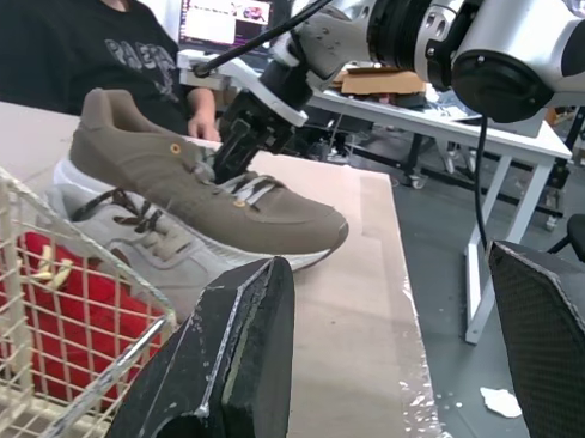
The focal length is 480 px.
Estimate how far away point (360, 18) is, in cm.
33.3
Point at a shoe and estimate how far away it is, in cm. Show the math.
Position in the image: (249, 218)
Endpoints: (75, 130), (332, 252)
Span in pixels = √((332 - 75)² + (252 - 130)²) = 284 px
Real span ≈ 21.3 cm
Distance = focal length · real span / span in pixels = 480 · 21.3 / 284 = 36.0 cm
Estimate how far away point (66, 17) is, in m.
0.883
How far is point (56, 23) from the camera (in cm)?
86.9
